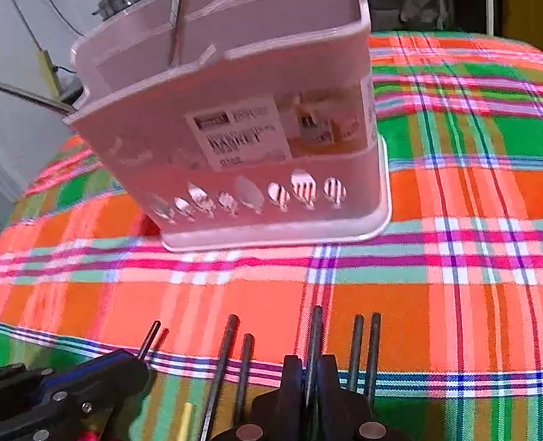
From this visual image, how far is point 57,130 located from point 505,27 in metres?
1.886

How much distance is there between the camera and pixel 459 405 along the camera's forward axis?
0.100 meters

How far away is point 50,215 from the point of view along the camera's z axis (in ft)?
1.036

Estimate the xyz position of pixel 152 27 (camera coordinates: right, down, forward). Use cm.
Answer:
(-7.9, -12.9, 18.3)

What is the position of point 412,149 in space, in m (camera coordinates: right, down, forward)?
(0.090, -0.049, 0.202)

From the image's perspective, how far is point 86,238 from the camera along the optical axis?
9.94 inches

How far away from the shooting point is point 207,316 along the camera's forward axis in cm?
16.7

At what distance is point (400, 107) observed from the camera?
0.745ft

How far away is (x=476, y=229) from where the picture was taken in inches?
5.88

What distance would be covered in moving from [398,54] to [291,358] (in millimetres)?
355

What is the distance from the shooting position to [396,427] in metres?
0.104

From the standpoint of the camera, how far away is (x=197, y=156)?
151 millimetres

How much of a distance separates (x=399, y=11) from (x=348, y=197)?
1.468m

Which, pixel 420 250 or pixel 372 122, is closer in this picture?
pixel 372 122

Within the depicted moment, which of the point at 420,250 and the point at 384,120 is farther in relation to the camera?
the point at 384,120

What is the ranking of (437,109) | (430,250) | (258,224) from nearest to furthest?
1. (430,250)
2. (258,224)
3. (437,109)

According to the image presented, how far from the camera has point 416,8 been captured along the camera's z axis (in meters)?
1.153

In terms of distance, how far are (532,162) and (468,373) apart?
5.71 inches

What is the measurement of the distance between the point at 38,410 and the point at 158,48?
172 millimetres

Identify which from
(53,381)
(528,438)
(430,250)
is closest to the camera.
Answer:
(528,438)

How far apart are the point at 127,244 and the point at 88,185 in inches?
5.27

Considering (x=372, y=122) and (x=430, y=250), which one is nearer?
(x=372, y=122)

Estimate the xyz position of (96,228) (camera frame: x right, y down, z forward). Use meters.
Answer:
(-0.147, 0.001, 0.255)
